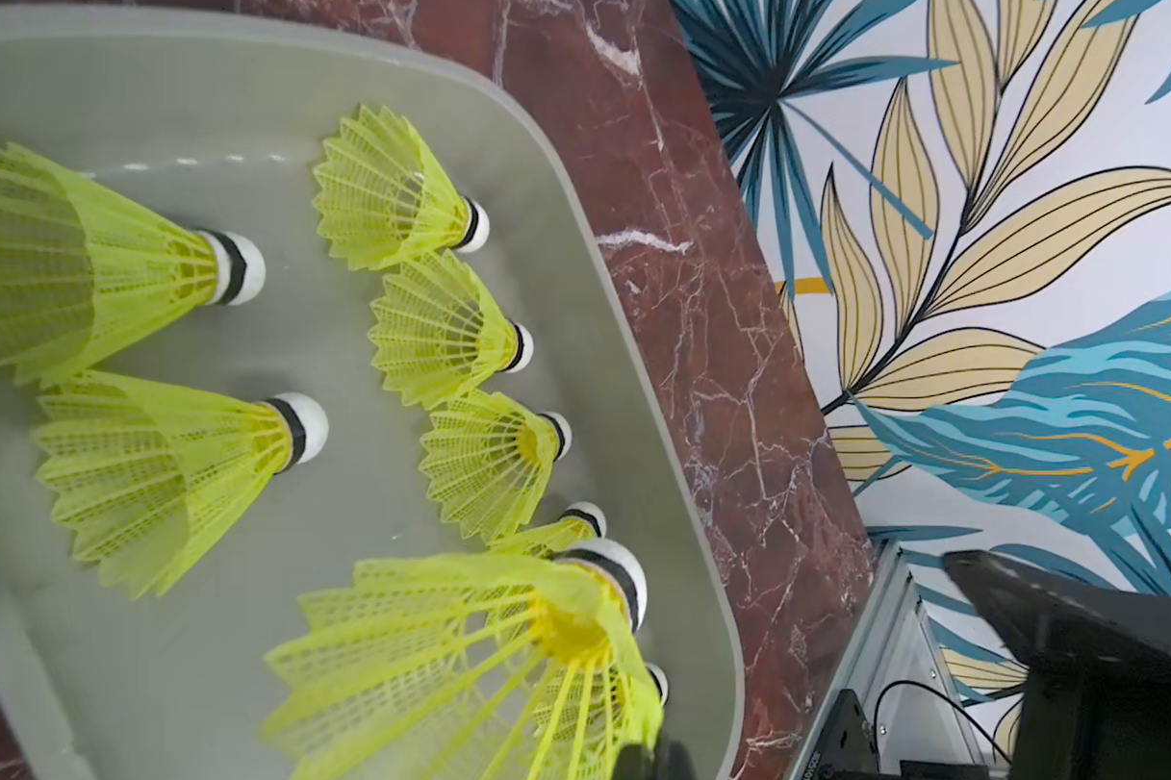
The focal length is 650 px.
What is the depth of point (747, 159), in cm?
67.9
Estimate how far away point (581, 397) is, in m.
0.364
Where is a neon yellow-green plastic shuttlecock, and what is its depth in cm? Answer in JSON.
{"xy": [77, 274], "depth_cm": 18.6}
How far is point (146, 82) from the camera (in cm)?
21.2
